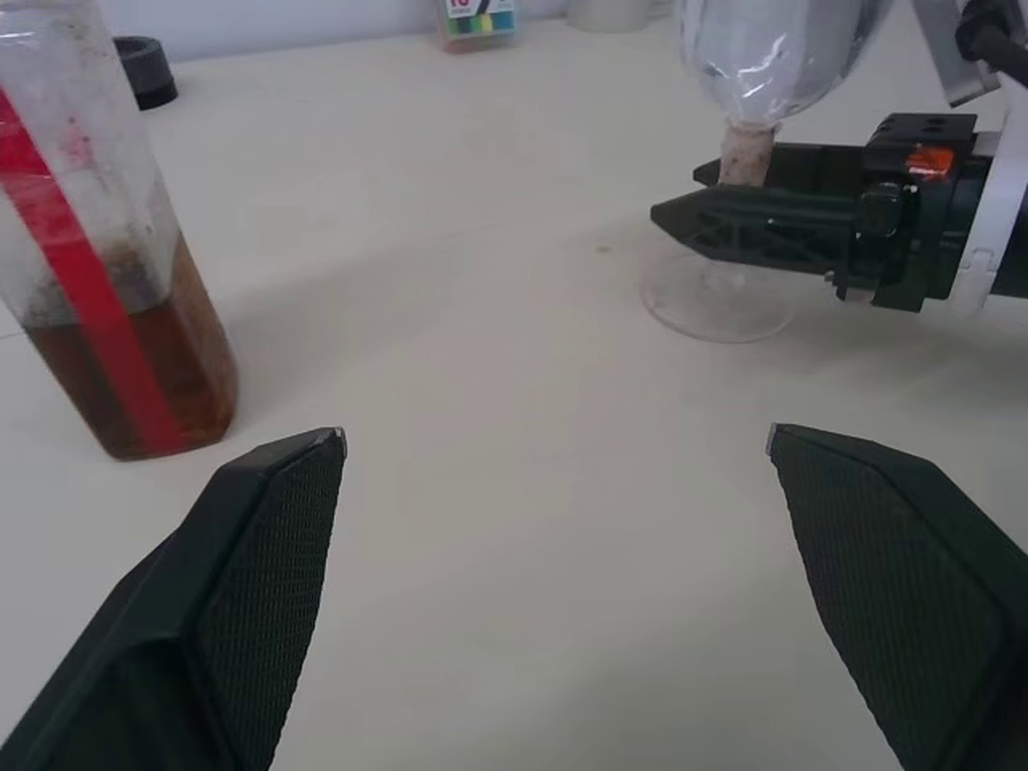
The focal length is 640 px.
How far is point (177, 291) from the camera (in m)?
0.195
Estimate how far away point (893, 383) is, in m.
0.237
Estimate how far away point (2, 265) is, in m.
0.164
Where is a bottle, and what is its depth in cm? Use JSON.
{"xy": [101, 285], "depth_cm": 17.5}
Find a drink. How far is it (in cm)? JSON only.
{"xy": [180, 333], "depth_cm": 19.5}
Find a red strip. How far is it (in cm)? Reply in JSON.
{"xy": [29, 185], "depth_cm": 15.4}
